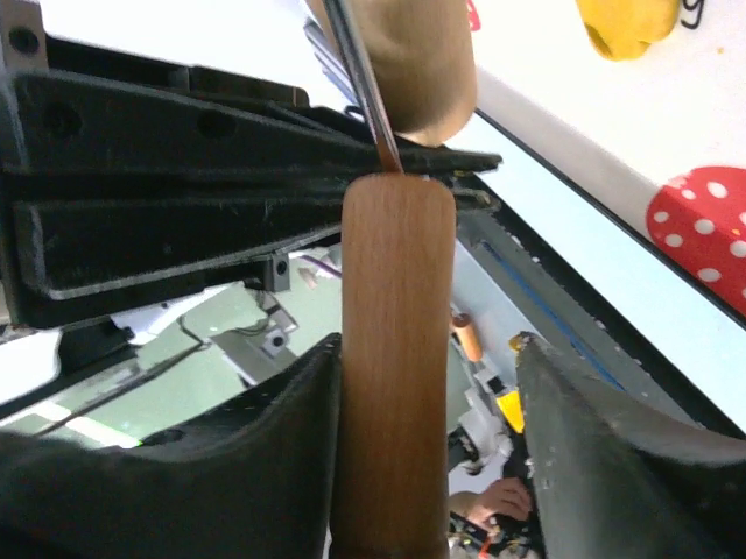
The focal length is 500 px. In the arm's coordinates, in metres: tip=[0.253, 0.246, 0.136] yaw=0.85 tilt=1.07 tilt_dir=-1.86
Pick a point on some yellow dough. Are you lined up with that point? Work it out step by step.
Yellow dough: at (624, 40)
Going straight down, the gripper lands at: (742, 154)
Offset right in the picture: about -0.057 m
Offset up in the picture: about 0.003 m
Picture right, in the arm's axes = (cos(yaw), sin(yaw)) = (cos(0.85), sin(0.85)) = (0.660, 0.751)
Picture up, in the arm's axes = (-sin(yaw), cos(yaw)) = (-0.751, 0.660)
Move = offset right * picture right + offset up * picture up = -0.057 * (0.660, 0.751) + 0.003 * (-0.751, 0.660) = (-0.040, -0.041) m
Goal = tip + move = (0.253, 0.246) + (-0.040, -0.041) = (0.213, 0.205) m
Length of the move = sqrt((-0.040)^2 + (-0.041)^2) = 0.057 m
Lined up (within 0.02 m)? 0.057 >= 0.02, so no
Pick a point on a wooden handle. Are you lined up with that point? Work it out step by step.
Wooden handle: at (398, 224)
Going straight down, the gripper lands at: (742, 154)
Offset right in the picture: about -0.020 m
Offset up in the picture: about 0.041 m (measured parallel to the ground, though from here the point appears below the landing spot)
Picture right, in the arm's axes = (cos(yaw), sin(yaw)) = (cos(0.85), sin(0.85)) = (0.660, 0.751)
Picture up, in the arm's axes = (-sin(yaw), cos(yaw)) = (-0.751, 0.660)
Move = offset right * picture right + offset up * picture up = -0.020 * (0.660, 0.751) + 0.041 * (-0.751, 0.660) = (-0.044, 0.012) m
Goal = tip + move = (0.253, 0.246) + (-0.044, 0.012) = (0.209, 0.258) m
Length of the move = sqrt((-0.044)^2 + 0.012^2) = 0.046 m
Lined up (within 0.02 m)? 0.046 >= 0.02, so no
